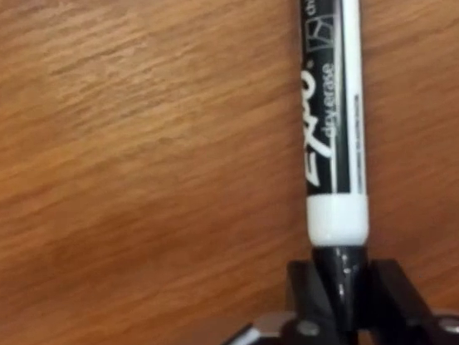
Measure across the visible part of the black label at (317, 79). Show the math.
Actual size ≈ 1.1 cm
Edge pixels: (302, 80), (344, 79)
Size in pixels = sqrt((344 - 302)^2 + (80 - 79)^2) = 42 px
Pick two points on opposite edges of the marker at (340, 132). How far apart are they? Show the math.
Actual size ≈ 1.6 cm
Edge pixels: (304, 134), (364, 132)
Size in pixels = sqrt((364 - 304)^2 + (134 - 132)^2) = 60 px
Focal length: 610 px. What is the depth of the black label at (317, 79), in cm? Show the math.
Depth = focal length * actual size / size in pixels = 610 * 1.1 / 42 = 16.0 cm
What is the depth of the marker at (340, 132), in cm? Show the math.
Depth = focal length * actual size / size in pixels = 610 * 1.6 / 60 = 16.3 cm
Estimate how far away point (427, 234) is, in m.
0.19
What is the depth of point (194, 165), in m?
0.19
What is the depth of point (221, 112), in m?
0.19
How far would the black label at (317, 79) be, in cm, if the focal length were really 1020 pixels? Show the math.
Depth = focal length * actual size / size in pixels = 1020 * 1.1 / 42 = 26.7 cm
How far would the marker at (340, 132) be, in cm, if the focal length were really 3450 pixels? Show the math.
Depth = focal length * actual size / size in pixels = 3450 * 1.6 / 60 = 92.0 cm
